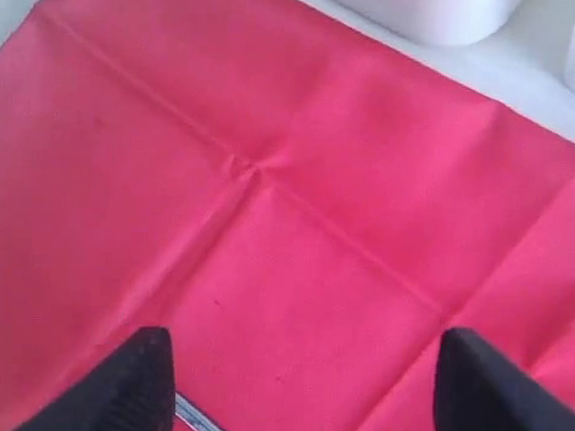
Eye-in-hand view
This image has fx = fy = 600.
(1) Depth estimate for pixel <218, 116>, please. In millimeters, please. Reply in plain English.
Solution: From the viewpoint of this photo, pixel <218, 116> is 416 mm away.
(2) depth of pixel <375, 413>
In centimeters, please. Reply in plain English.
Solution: The camera sees pixel <375, 413> at a depth of 34 cm.
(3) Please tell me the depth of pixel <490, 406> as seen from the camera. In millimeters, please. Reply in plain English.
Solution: Looking through the camera, pixel <490, 406> is about 91 mm away.
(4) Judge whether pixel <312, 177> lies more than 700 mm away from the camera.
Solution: Nope
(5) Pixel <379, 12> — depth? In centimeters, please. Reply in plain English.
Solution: From the lens, pixel <379, 12> is about 40 cm away.
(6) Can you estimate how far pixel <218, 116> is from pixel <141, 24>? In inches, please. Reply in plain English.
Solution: The Euclidean distance from pixel <141, 24> to pixel <218, 116> measures 4 in.
